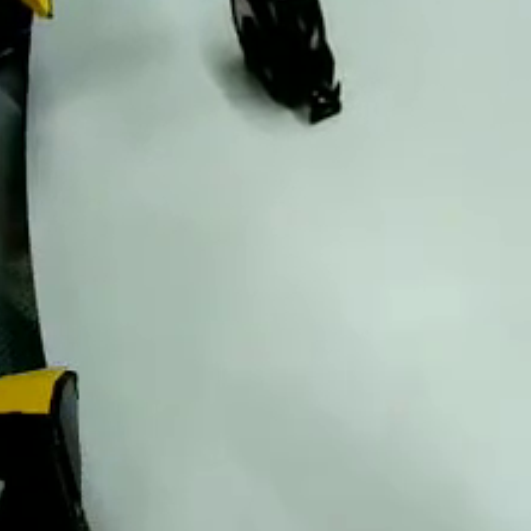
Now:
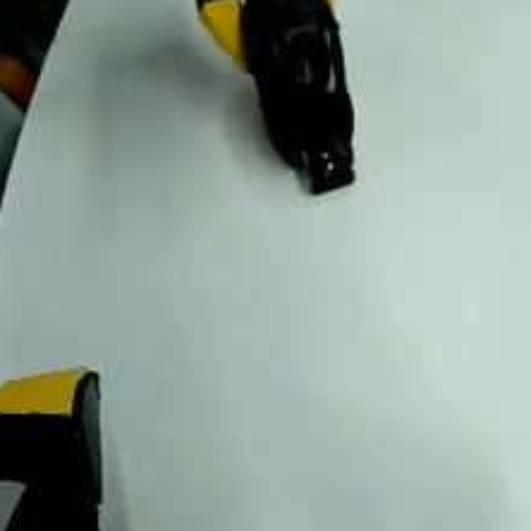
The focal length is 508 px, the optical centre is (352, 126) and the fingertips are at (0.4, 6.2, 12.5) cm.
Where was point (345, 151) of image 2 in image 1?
[332, 87]
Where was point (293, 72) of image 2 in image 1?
[291, 25]
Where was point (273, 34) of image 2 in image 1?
out of view
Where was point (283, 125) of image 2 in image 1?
[278, 74]
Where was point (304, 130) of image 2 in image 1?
[297, 74]
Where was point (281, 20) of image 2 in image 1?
out of view
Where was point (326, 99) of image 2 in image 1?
[310, 53]
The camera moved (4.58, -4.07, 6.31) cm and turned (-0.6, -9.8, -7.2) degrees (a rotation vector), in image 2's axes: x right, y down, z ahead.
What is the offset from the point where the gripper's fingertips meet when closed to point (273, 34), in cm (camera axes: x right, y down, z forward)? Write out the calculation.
Match in image 1: out of view, so can't triangulate
Estimated depth ≈ 24.9 cm
Right of the camera = (x - centre x) × depth / focal length = (273 - 352) × 24.9 / 508 = -3.9 cm
Down from the camera = (y - centre y) × depth / focal length = (34 - 126) × 24.9 / 508 = -4.5 cm
Offset = (right, down, depth) - fingertips = (-3.9, -4.5, 24.9) - (0.4, 6.2, 12.5) = (-4.3, -10.7, 12.4) cm
If I closed now, would that point be between the fingertips? no
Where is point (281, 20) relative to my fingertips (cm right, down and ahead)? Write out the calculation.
Match in image 1: out of view, so can't triangulate
Estimated depth ≈ 24.8 cm
Right of the camera ≈ -3.6 cm
Down from the camera ≈ -5.3 cm
Offset = (right, down, depth) - fingertips = (-3.6, -5.3, 24.8) - (0.4, 6.2, 12.5) = (-4.0, -11.5, 12.3) cm
If I closed now, would that point be between the fingertips? no
